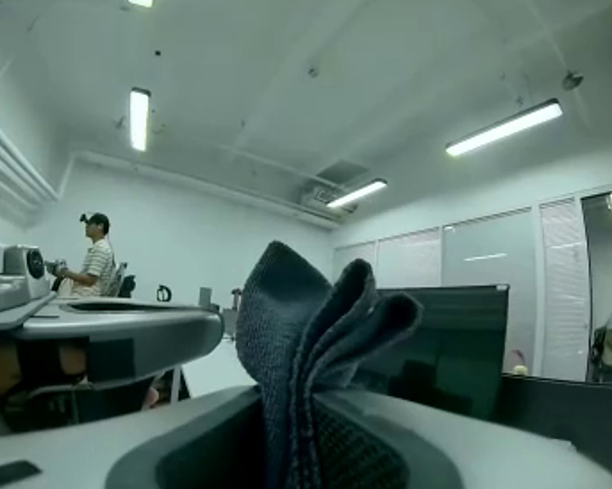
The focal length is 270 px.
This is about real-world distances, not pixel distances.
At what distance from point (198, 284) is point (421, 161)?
3991 mm

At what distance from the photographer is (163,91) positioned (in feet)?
9.241

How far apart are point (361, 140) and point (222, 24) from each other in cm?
223.1

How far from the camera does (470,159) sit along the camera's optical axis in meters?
3.172

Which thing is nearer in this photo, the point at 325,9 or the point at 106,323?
the point at 106,323

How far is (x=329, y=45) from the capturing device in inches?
91.88

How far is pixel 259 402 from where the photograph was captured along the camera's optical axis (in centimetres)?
9.0

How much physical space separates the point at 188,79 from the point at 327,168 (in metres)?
2.715

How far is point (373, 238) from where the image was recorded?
4.507 metres

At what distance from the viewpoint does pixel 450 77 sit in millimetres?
2349

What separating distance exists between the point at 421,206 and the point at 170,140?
394.9 cm

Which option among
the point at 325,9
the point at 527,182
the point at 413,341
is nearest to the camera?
the point at 413,341

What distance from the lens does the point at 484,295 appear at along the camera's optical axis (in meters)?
0.556

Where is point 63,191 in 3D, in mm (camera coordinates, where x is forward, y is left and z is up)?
(2957, 3423, 790)

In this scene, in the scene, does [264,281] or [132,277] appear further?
[132,277]

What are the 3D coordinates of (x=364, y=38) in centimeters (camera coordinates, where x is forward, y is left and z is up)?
(222.5, -58.7, 197.7)

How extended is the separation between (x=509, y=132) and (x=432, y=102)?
1.123 meters

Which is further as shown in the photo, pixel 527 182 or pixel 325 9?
pixel 527 182

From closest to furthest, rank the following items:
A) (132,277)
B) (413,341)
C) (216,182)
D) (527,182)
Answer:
(413,341), (527,182), (132,277), (216,182)

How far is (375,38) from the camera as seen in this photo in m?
2.211

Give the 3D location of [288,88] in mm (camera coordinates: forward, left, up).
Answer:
(2913, 190, 1833)

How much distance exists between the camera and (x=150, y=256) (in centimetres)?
379.7

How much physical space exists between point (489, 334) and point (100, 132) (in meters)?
4.957
